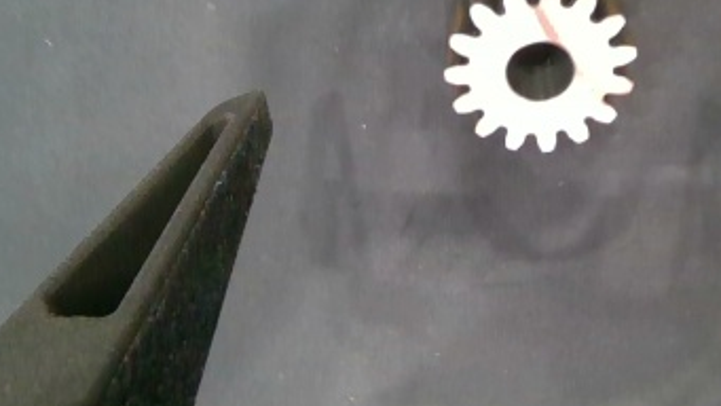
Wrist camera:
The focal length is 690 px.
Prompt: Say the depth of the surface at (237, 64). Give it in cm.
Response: 18.2

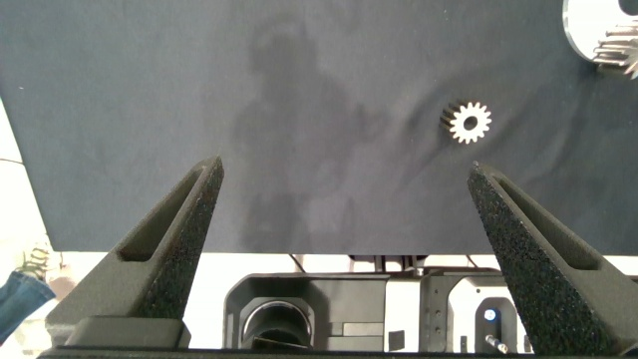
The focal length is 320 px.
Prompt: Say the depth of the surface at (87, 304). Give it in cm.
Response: 6.5

